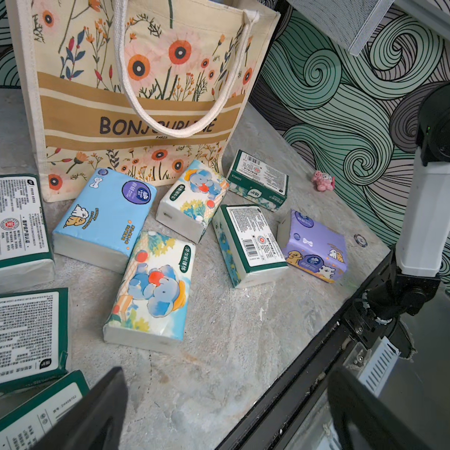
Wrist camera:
### From what the wrist cam shows, up or down to be dead-on the bag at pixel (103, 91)?
Up.

### Which way to the purple pack at pixel (313, 247) from the tool tip, left or right?
Right.

### How much more forward travel do the fingers need to be level with the bag? A rough figure will do.
~0.31 m.

